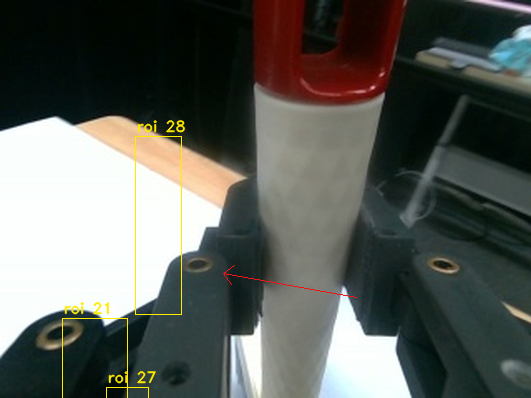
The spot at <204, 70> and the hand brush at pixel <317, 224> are 1.392m apart.
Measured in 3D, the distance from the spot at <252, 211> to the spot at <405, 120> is 1.603m.
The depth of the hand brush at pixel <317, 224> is 0.078m.
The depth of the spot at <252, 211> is 0.087m.
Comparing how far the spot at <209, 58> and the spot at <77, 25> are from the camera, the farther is the spot at <209, 58>.
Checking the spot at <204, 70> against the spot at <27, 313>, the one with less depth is the spot at <27, 313>.
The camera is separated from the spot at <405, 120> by 1.532m.
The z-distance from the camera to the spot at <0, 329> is 0.252m.
